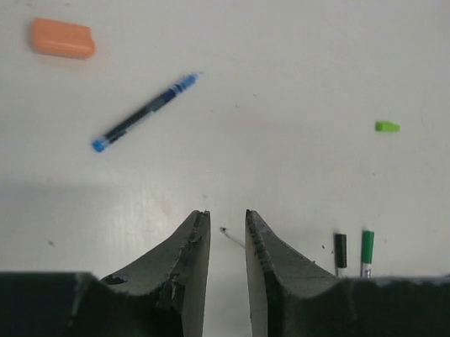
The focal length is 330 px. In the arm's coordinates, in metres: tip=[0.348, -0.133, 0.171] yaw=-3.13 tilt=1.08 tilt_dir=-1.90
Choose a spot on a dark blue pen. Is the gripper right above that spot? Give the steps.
Dark blue pen: at (120, 129)
Going straight down, the gripper lands at: (133, 213)
Offset right in the image ≈ -0.016 m
Offset up in the image ≈ 0.068 m
Image right, in the arm's axes = (cos(yaw), sin(yaw)) = (cos(-3.13), sin(-3.13)) = (-1.000, -0.012)
Image up, in the arm's axes = (-sin(yaw), cos(yaw)) = (0.012, -1.000)
Move = offset right × image right + offset up × image up = -0.016 × (-1.000, -0.012) + 0.068 × (0.012, -1.000) = (0.017, -0.068) m
Target = tip + move = (0.348, -0.133) + (0.017, -0.068) = (0.365, -0.201) m
Distance to move = √(0.017² + (-0.068)²) = 0.070 m
Lined up (within 0.02 m)? 0.070 ≥ 0.02, so no
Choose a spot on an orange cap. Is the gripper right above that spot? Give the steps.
Orange cap: at (60, 39)
Going straight down, the gripper lands at: (133, 213)
Offset right in the image ≈ -0.065 m
Offset up in the image ≈ 0.128 m
Image right, in the arm's axes = (cos(yaw), sin(yaw)) = (cos(-3.13), sin(-3.13)) = (-1.000, -0.012)
Image up, in the arm's axes = (-sin(yaw), cos(yaw)) = (0.012, -1.000)
Move = offset right × image right + offset up × image up = -0.065 × (-1.000, -0.012) + 0.128 × (0.012, -1.000) = (0.067, -0.127) m
Target = tip + move = (0.348, -0.133) + (0.067, -0.127) = (0.415, -0.260) m
Distance to move = √(0.067² + (-0.127)²) = 0.144 m
Lined up (within 0.02 m)? 0.144 ≥ 0.02, so no
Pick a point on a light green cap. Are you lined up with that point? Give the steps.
Light green cap: at (382, 125)
Going straight down, the gripper lands at: (133, 213)
Offset right in the image ≈ 0.330 m
Offset up in the image ≈ 0.120 m
Image right, in the arm's axes = (cos(yaw), sin(yaw)) = (cos(-3.13), sin(-3.13)) = (-1.000, -0.012)
Image up, in the arm's axes = (-sin(yaw), cos(yaw)) = (0.012, -1.000)
Move = offset right × image right + offset up × image up = 0.330 × (-1.000, -0.012) + 0.120 × (0.012, -1.000) = (-0.329, -0.124) m
Target = tip + move = (0.348, -0.133) + (-0.329, -0.124) = (0.019, -0.257) m
Distance to move = √((-0.329)² + (-0.124)²) = 0.352 m
Lined up (within 0.02 m)? 0.352 ≥ 0.02, so no
